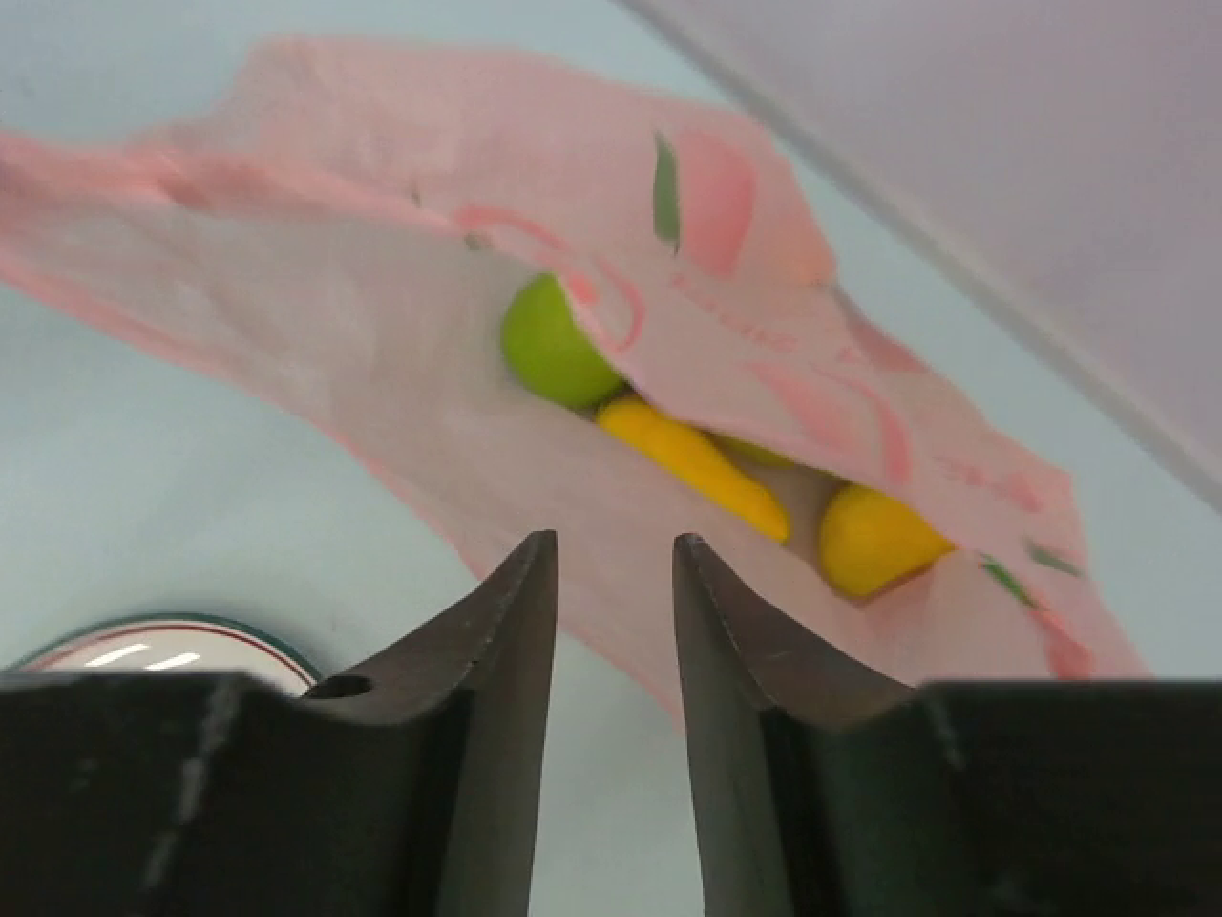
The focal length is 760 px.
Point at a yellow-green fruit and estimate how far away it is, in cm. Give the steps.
Position in the image: (548, 352)
Edges: (516, 297), (587, 405)
Size in pixels = sqrt((587 - 516)^2 + (405 - 297)^2) = 129 px
Real size: about 7.3 cm
Depth = focal length * real size / size in pixels = 760 * 7.3 / 129 = 43.0 cm
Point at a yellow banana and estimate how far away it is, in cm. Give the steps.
Position in the image: (638, 425)
Edges: (610, 403), (789, 520)
Size in pixels = sqrt((789 - 610)^2 + (520 - 403)^2) = 214 px
Real size: about 11.4 cm
Depth = focal length * real size / size in pixels = 760 * 11.4 / 214 = 40.5 cm
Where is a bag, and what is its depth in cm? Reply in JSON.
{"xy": [319, 243], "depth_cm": 46.1}
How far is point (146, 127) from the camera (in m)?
0.478
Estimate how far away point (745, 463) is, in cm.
42.6
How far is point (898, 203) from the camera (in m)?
0.538
